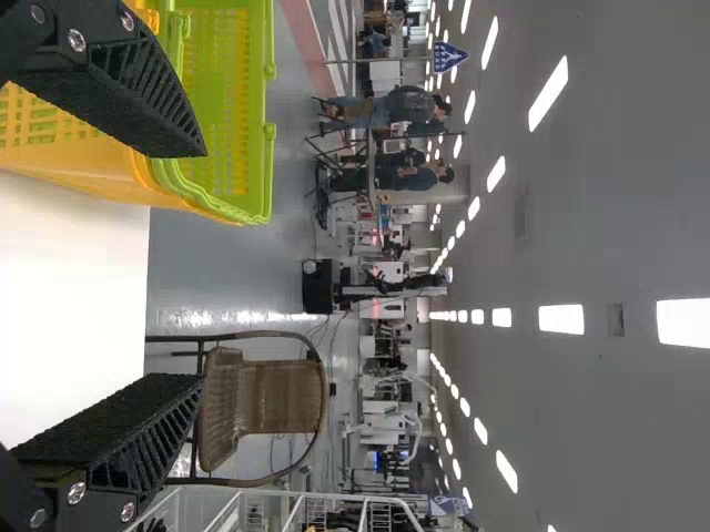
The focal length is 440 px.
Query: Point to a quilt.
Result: I don't see the quilt anywhere in the frame.
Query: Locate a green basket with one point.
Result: [227, 100]
